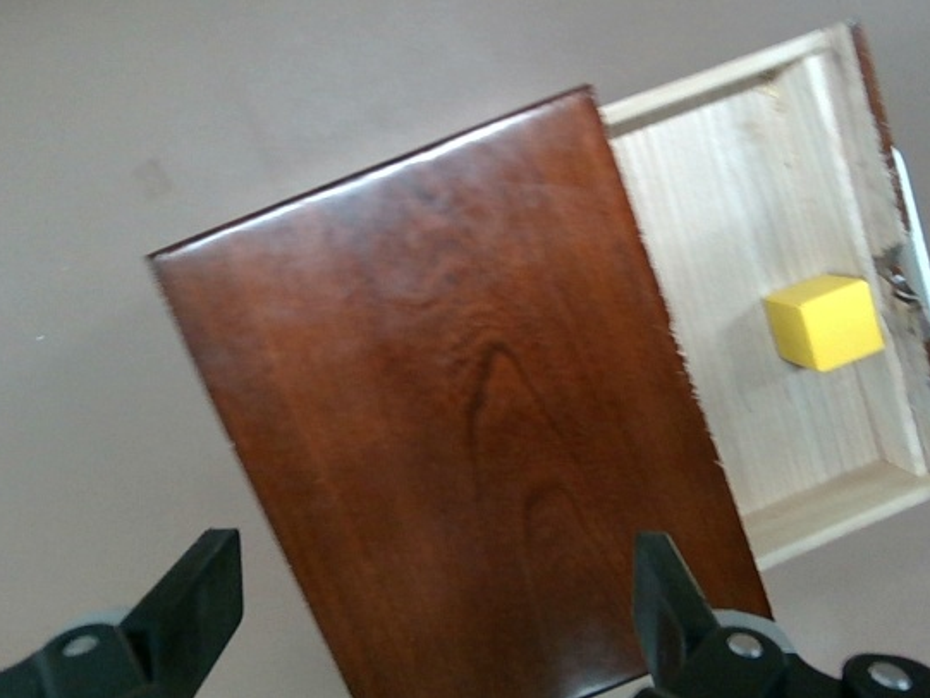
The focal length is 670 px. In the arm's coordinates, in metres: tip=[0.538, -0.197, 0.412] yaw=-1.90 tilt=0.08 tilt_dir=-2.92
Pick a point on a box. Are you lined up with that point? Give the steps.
Box: pixel (442, 392)
Going straight down, the gripper lands at: (446, 349)
Offset right in the image ≈ -0.002 m
Offset up in the image ≈ -0.024 m
Image right, in the arm's axes = (cos(yaw), sin(yaw)) = (cos(-1.90), sin(-1.90)) = (-0.323, -0.946)
Image up, in the arm's axes = (-sin(yaw), cos(yaw)) = (0.946, -0.323)
Move = offset right × image right + offset up × image up = -0.002 × (-0.323, -0.946) + (-0.024) × (0.946, -0.323) = (-0.022, 0.010) m
New position = tip + move = (0.538, -0.197) + (-0.022, 0.010) = (0.516, -0.187) m
Distance to move = √((-0.022)² + 0.010²) = 0.024 m
Lined up (within 0.02 m)? 0.024 ≥ 0.02, so no
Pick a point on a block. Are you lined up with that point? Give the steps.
Block: pixel (825, 324)
Going straight down, the gripper lands at: (446, 349)
Offset right in the image ≈ 0.249 m
Offset up in the image ≈ -0.005 m (measured in the arm's xy plane; from this camera angle, the point appears above the landing spot)
Image right, in the arm's axes = (cos(yaw), sin(yaw)) = (cos(-1.90), sin(-1.90)) = (-0.323, -0.946)
Image up, in the arm's axes = (-sin(yaw), cos(yaw)) = (0.946, -0.323)
Move = offset right × image right + offset up × image up = 0.249 × (-0.323, -0.946) + (-0.005) × (0.946, -0.323) = (-0.085, -0.234) m
New position = tip + move = (0.538, -0.197) + (-0.085, -0.234) = (0.453, -0.431) m
Distance to move = √((-0.085)² + (-0.234)²) = 0.249 m
Lined up (within 0.02 m)? 0.249 ≥ 0.02, so no
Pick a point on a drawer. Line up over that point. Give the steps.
Drawer: pixel (733, 238)
Going straight down, the gripper lands at: (446, 349)
Offset right in the image ≈ 0.202 m
Offset up in the image ≈ 0.050 m
Image right, in the arm's axes = (cos(yaw), sin(yaw)) = (cos(-1.90), sin(-1.90)) = (-0.323, -0.946)
Image up, in the arm's axes = (-sin(yaw), cos(yaw)) = (0.946, -0.323)
Move = offset right × image right + offset up × image up = 0.202 × (-0.323, -0.946) + 0.050 × (0.946, -0.323) = (-0.018, -0.207) m
New position = tip + move = (0.538, -0.197) + (-0.018, -0.207) = (0.520, -0.404) m
Distance to move = √((-0.018)² + (-0.207)²) = 0.208 m
Lined up before moving (within 0.02 m)? 0.208 ≥ 0.02, so no
